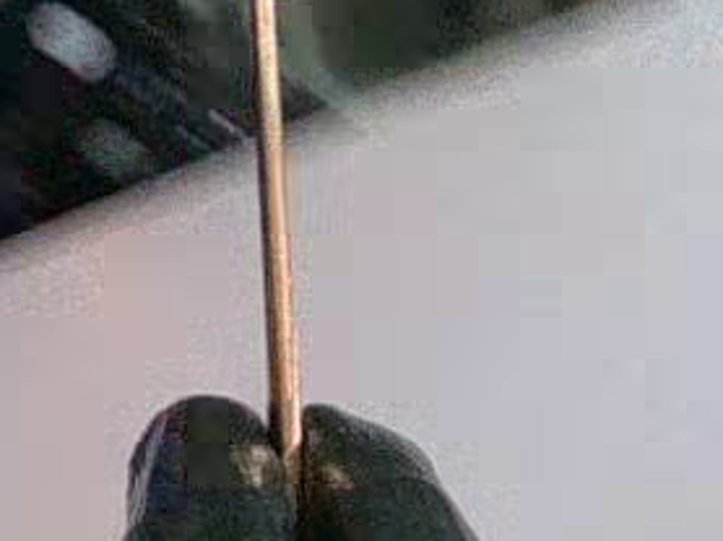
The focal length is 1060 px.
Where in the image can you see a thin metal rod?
(269, 100)

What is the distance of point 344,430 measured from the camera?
86mm

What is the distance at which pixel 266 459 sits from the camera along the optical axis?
0.081 metres

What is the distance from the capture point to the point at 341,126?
2.129 feet

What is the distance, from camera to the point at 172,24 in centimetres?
92.0
